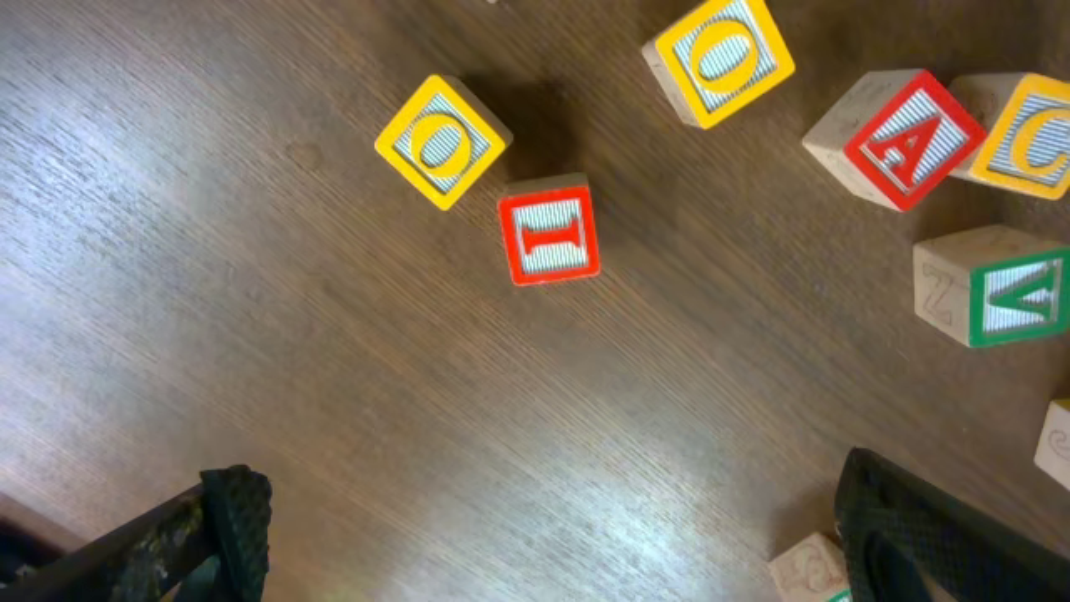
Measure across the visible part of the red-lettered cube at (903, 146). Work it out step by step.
True span ≈ 4.0 cm
Endpoints: (849, 92), (939, 182)
Apparent span = √((939 − 849)² + (182 − 92)²) = 127 px
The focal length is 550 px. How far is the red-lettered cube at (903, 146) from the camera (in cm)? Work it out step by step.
Depth = focal length × true span / apparent span = 550 × 4.0 / 127 = 17.3 cm
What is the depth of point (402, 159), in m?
0.17
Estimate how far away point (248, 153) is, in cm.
20.2
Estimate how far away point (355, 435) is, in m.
0.24
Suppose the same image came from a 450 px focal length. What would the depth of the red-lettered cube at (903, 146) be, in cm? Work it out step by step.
Depth = focal length × true span / apparent span = 450 × 4.0 / 127 = 14.2 cm
